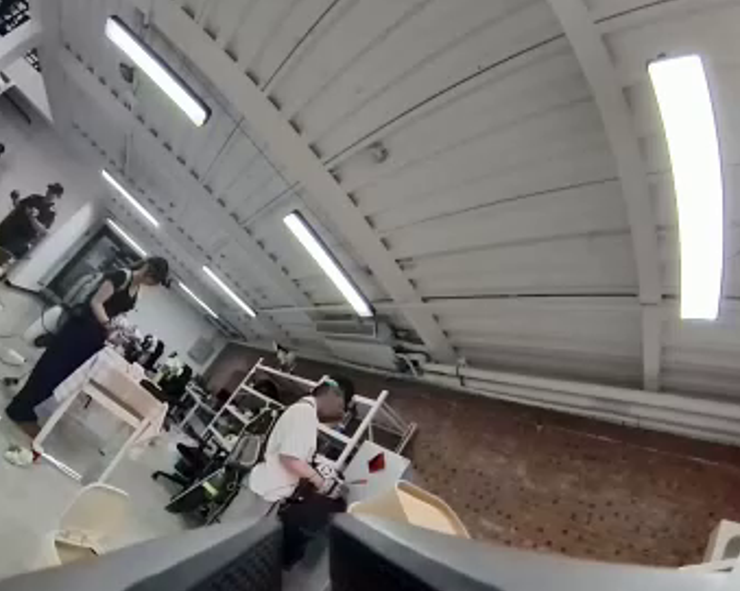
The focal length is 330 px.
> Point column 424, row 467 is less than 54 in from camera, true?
no
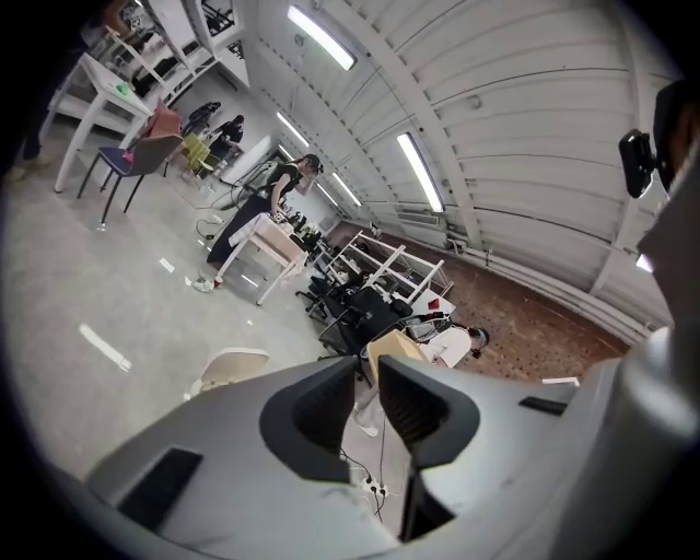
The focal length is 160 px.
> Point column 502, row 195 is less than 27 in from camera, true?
no
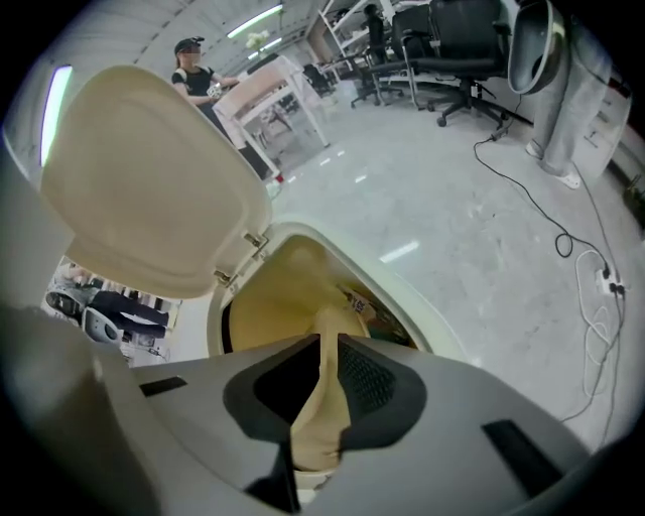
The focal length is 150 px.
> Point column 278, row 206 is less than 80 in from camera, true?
yes
